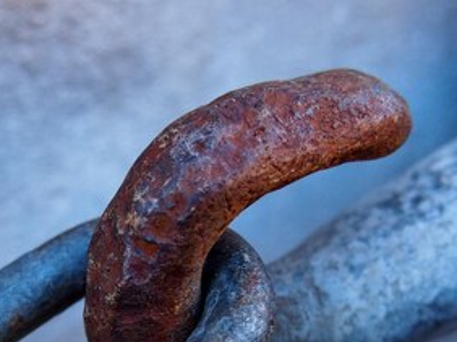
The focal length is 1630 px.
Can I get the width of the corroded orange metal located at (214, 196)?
around 0.9 cm
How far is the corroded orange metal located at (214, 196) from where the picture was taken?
around 13.7 cm
